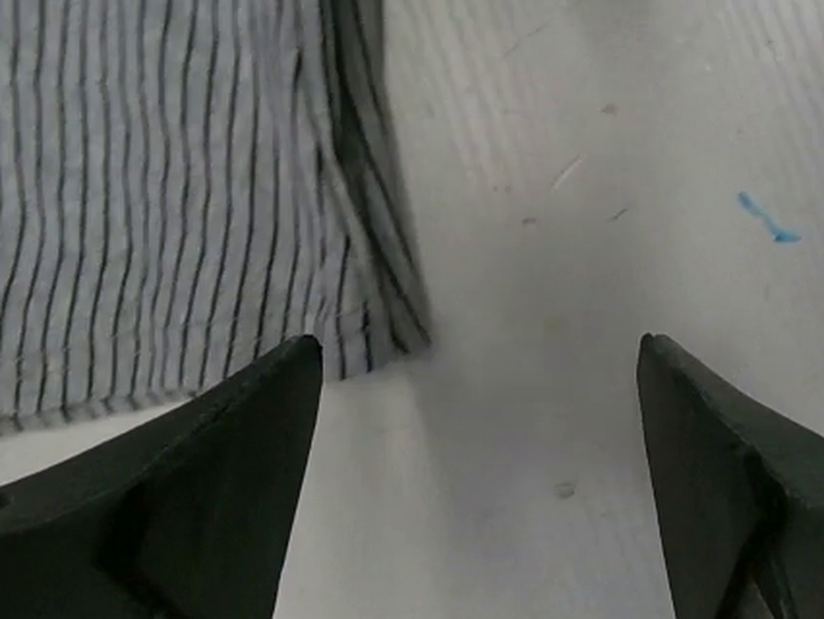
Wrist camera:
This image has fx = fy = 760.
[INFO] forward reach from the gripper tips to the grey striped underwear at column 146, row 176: 5.7 cm
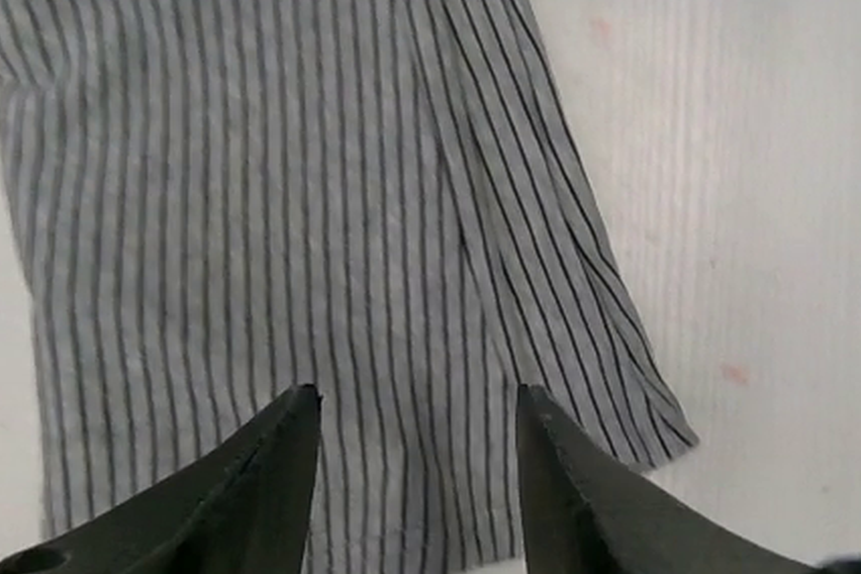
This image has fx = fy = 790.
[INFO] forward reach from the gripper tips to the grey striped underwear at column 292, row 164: 10.9 cm
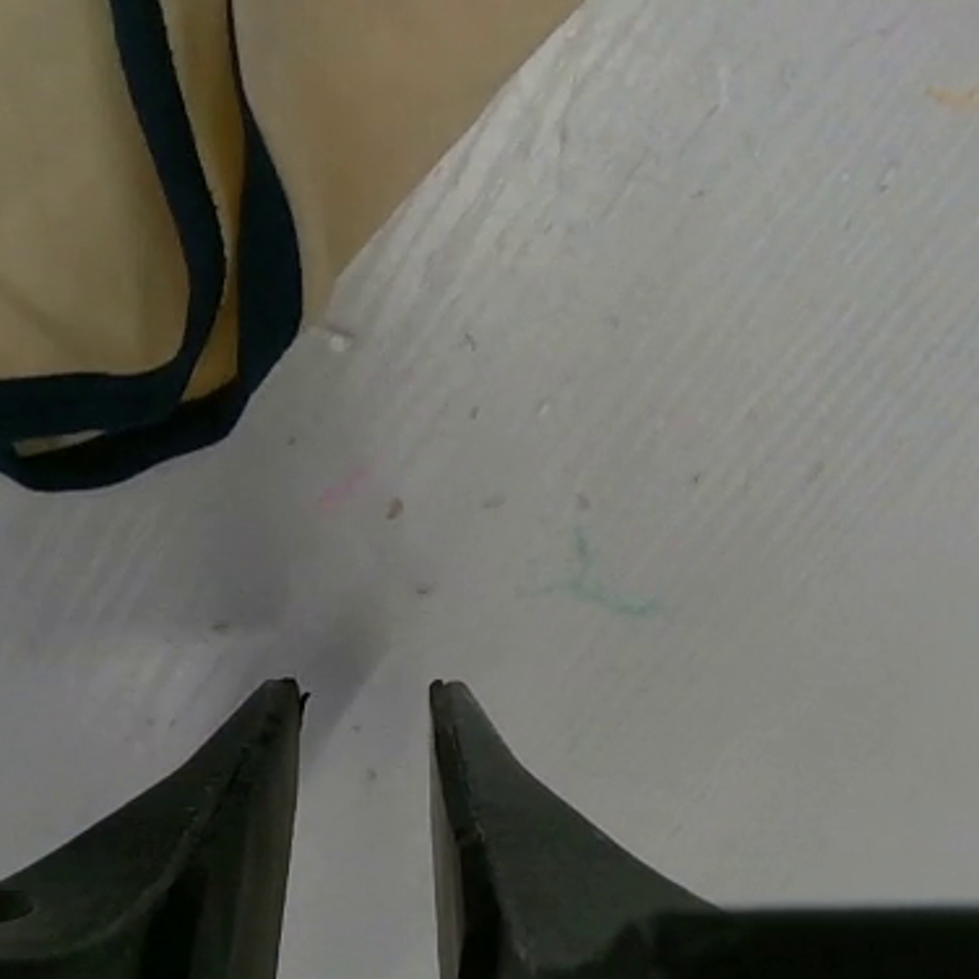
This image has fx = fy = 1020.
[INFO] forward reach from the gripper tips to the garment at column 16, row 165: 4.0 cm
